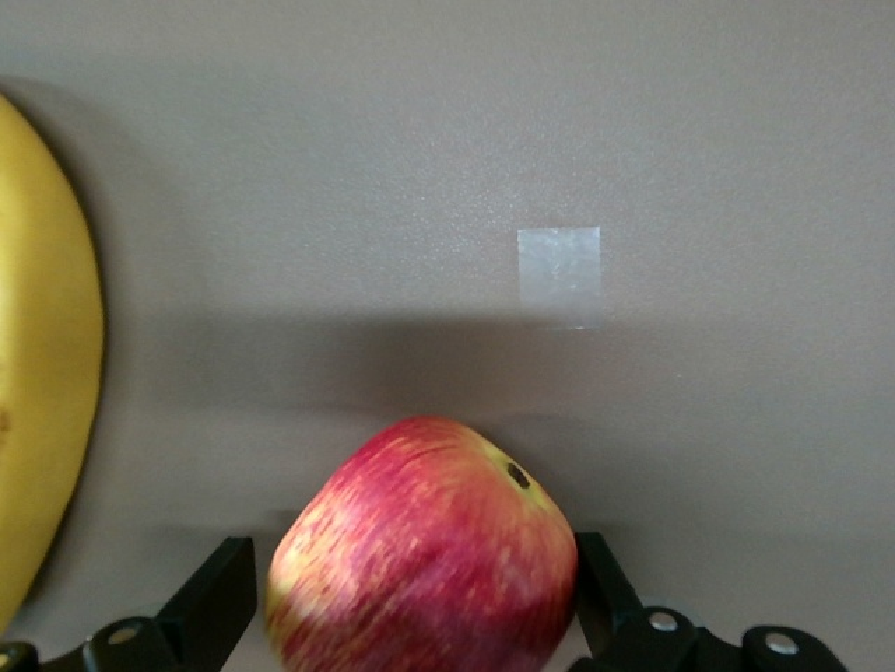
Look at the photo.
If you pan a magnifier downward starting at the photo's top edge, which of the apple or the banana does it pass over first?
the banana
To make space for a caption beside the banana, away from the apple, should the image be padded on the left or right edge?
left
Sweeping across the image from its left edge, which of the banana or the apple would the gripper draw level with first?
the banana
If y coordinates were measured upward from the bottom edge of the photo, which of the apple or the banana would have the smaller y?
the apple
